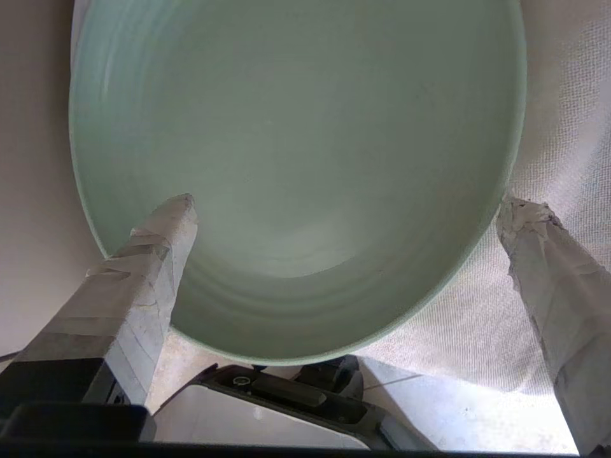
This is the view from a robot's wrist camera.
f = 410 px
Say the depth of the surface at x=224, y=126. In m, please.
The camera is 0.188 m from the surface at x=224, y=126.

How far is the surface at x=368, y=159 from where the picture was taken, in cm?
Roughly 15.3 cm from the viewpoint.

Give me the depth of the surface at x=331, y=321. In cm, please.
Maybe 16.0 cm.

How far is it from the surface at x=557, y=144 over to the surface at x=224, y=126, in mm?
Around 134 mm.

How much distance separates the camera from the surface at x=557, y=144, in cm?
Roughly 11.9 cm from the viewpoint.

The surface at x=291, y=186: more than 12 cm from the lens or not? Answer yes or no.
Yes

